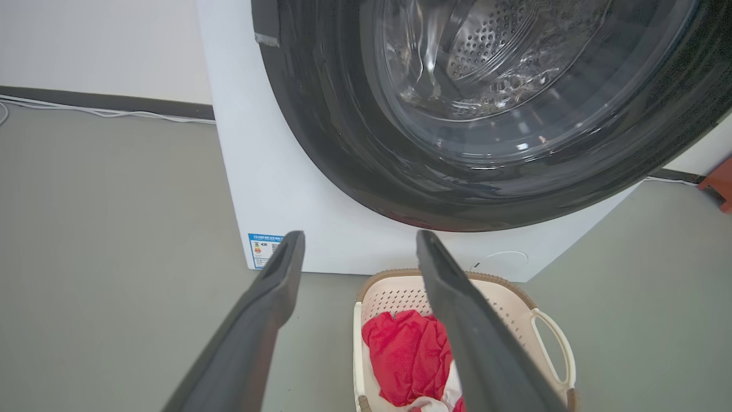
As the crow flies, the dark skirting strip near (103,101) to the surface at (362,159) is 0.931 metres.
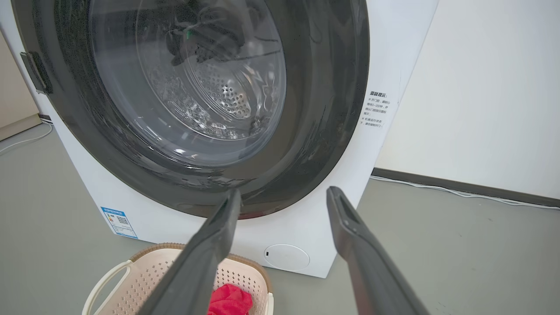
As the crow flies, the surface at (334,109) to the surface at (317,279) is 0.486 metres.
